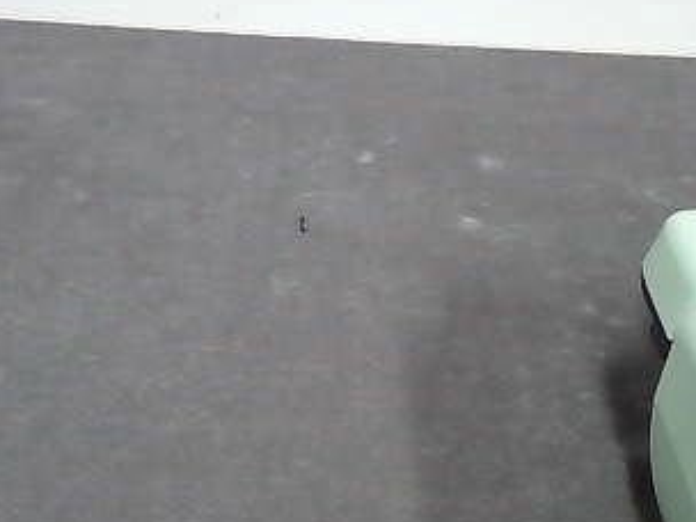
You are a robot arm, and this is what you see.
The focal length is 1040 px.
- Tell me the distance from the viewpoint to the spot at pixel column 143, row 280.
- About 0.41 m.
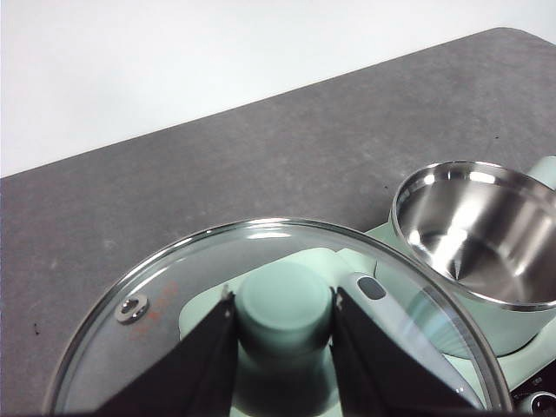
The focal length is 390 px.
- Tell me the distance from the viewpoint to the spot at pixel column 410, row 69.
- About 0.78 m.
